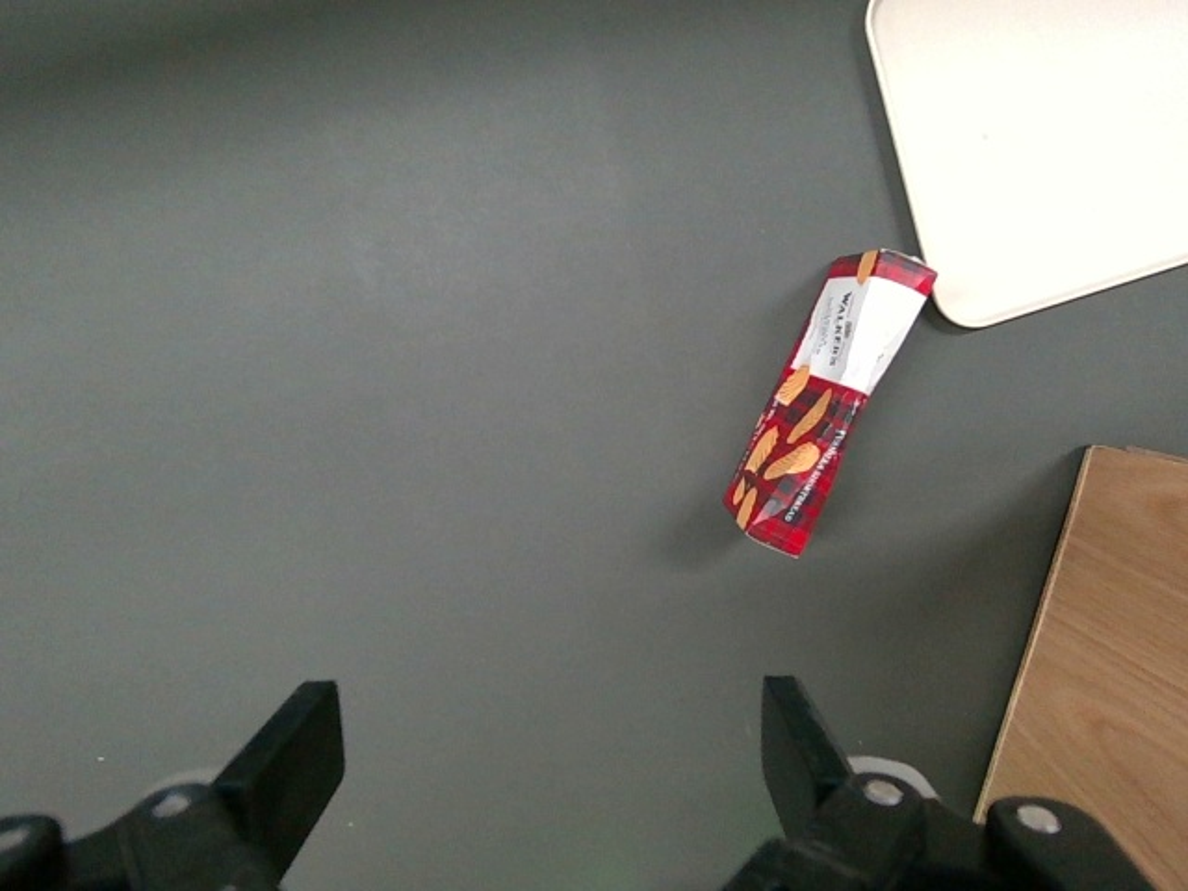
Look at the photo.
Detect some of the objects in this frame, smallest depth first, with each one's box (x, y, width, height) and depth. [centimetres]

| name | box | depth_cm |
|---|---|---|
| red snack packet | [724, 251, 212, 306] | 45.8 |
| white plastic tray | [867, 0, 321, 327] | 53.2 |

